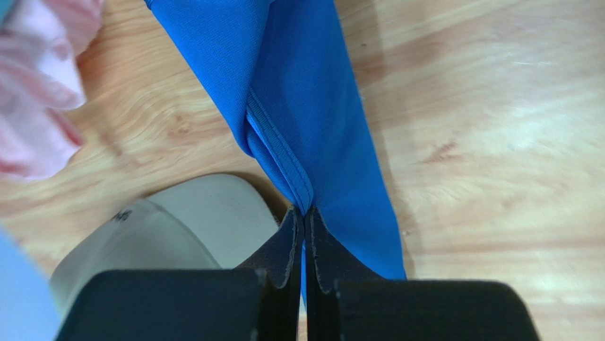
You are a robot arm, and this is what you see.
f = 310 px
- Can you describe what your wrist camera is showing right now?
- I'm looking down at a light wood-grain surface, with my dark gripper fingers at the bottom of the view over a piece of blue fabric. To the left are a grey, rounded object and some pink fabric, and parts of light blue items show at the left edge.
- What's the range from the camera to the point near column 319, row 128 in m? Reply in plain English.
- Depth: 0.132 metres.
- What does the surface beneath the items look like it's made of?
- Wood or wood-look material
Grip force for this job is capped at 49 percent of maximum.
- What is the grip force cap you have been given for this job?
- 49 percent of maximum
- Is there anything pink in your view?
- Yes, on the left.
